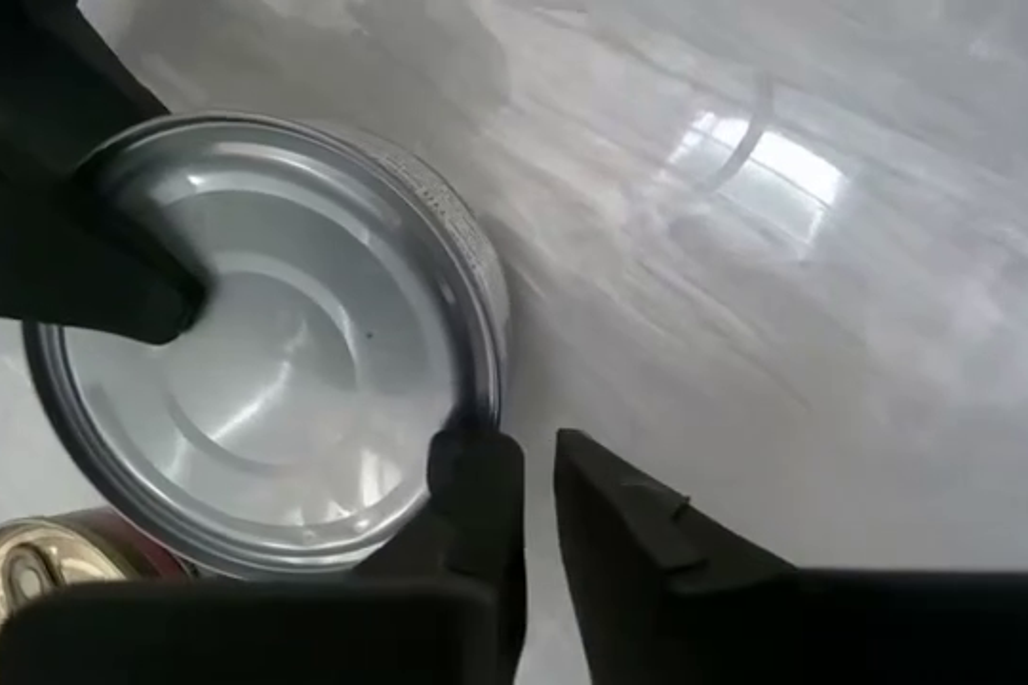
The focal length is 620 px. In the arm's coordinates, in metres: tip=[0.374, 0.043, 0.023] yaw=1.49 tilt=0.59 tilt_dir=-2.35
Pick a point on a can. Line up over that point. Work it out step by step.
Can: at (37, 554)
Going straight down, the gripper lands at: (573, 438)
Gap right in the image ≈ -0.105 m
Gap up in the image ≈ -0.027 m
Image right, in the arm's axes = (cos(yaw), sin(yaw)) = (cos(1.49), sin(1.49)) = (0.081, 0.997)
Image up, in the arm's axes = (-sin(yaw), cos(yaw)) = (-0.997, 0.081)
Move = gap right * image right + gap up * image up = -0.105 * (0.081, 0.997) + (-0.027) * (-0.997, 0.081) = (0.018, -0.107) m
New position = tip + move = (0.374, 0.043) + (0.018, -0.107) = (0.392, -0.064) m
Distance to move = sqrt(0.018^2 + (-0.107)^2) = 0.109 m
Lined up to begin with (within 0.02 m)? 0.109 >= 0.02, so no
